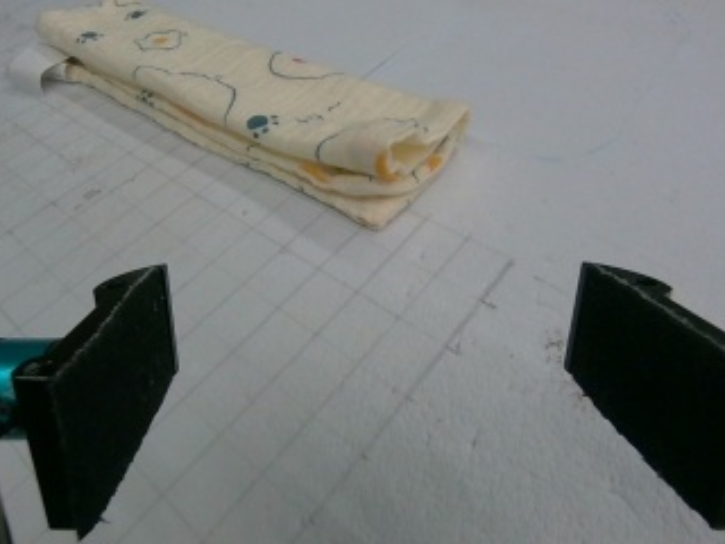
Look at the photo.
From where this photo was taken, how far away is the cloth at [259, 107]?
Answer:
22.9 cm
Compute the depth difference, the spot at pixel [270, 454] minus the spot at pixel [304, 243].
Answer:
-5.5 cm
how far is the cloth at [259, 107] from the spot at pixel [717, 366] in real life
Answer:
20.6 cm
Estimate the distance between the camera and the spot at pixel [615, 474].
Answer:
14.4 cm
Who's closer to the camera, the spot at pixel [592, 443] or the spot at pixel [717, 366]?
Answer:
The spot at pixel [717, 366]
